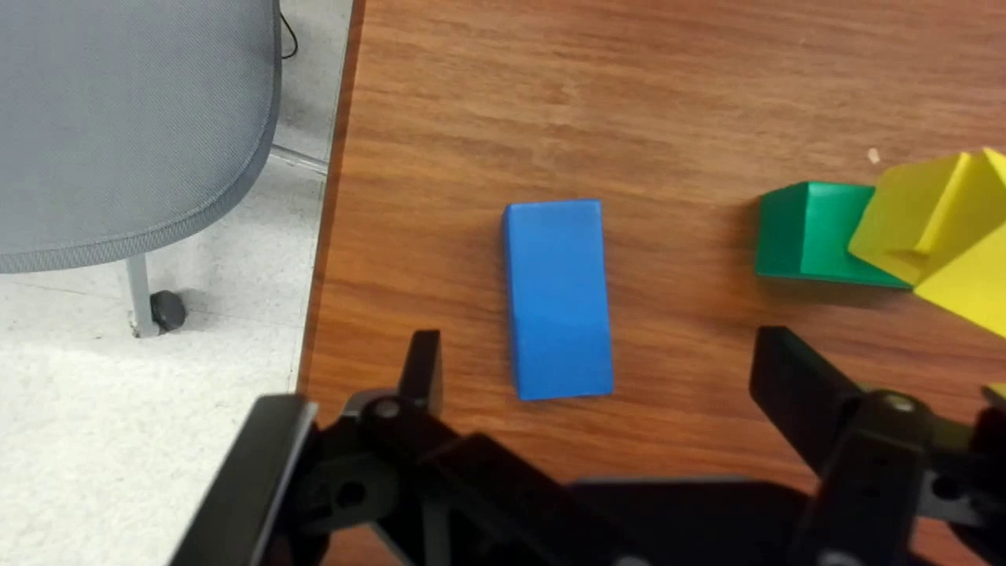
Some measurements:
Judging by the image, how wide do you think the blue block is? Use a full sentence.
The span of the blue block from edge to edge is 0.030 meters.
Can you estimate how long the blue block is? Use a full sentence.
Along its longest axis, the blue block measures 0.060 meters.
What's the distance to the blue block from the camera position? Use a full sentence.
The blue block lies at roughly 0.178 meters from the camera.
